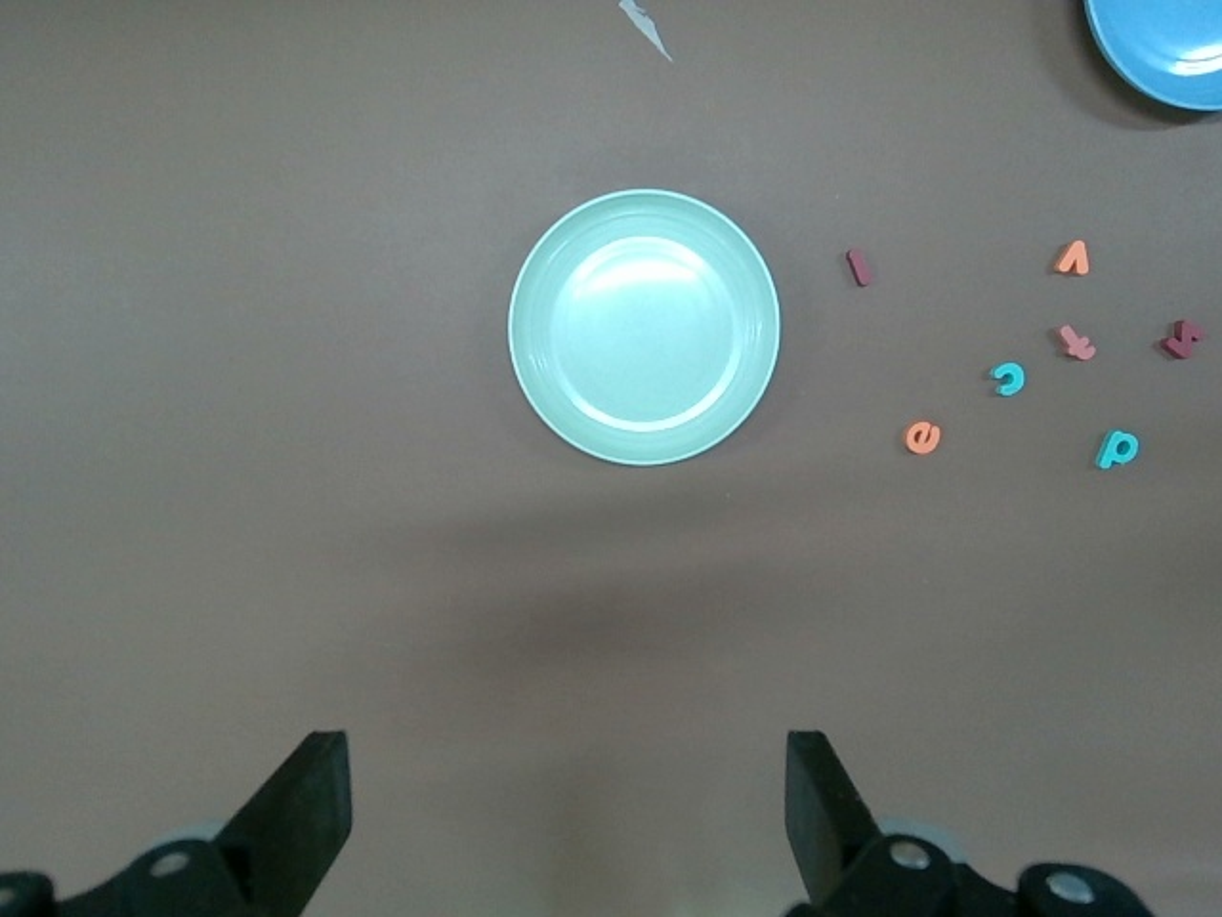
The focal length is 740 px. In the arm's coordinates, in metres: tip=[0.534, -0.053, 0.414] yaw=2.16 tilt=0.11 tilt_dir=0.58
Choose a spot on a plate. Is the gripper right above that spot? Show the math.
Plate: at (642, 310)
Spot straight below the gripper: (603, 443)
Offset right in the picture ≈ 0.032 m
Offset up in the picture ≈ 0.098 m
Picture right, in the arm's axes = (cos(yaw), sin(yaw)) = (cos(2.16), sin(2.16)) = (-0.556, 0.831)
Picture up, in the arm's axes = (-sin(yaw), cos(yaw)) = (-0.831, -0.556)
Move = offset right · picture right + offset up · picture up = 0.032 · (-0.556, 0.831) + 0.098 · (-0.831, -0.556) = (-0.099, -0.028) m
Goal = tip + move = (0.534, -0.053) + (-0.099, -0.028) = (0.435, -0.081) m
Length of the move = √((-0.099)² + (-0.028)²) = 0.103 m
Lined up (within 0.02 m)? 0.103 ≥ 0.02, so no
